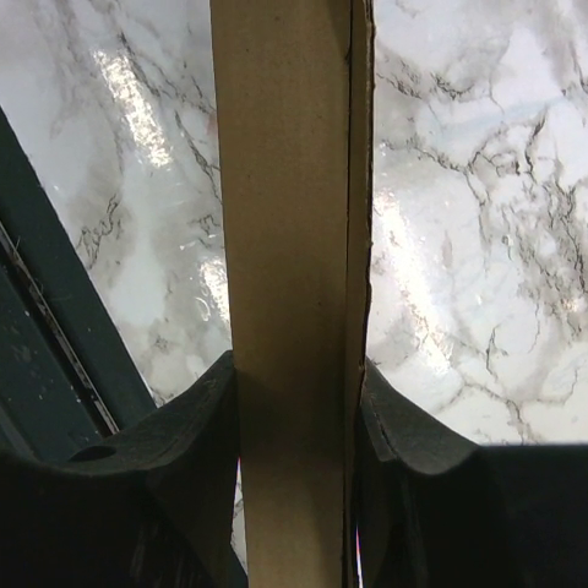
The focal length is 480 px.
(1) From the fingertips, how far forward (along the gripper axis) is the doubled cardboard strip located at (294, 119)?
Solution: approximately 1.0 centimetres
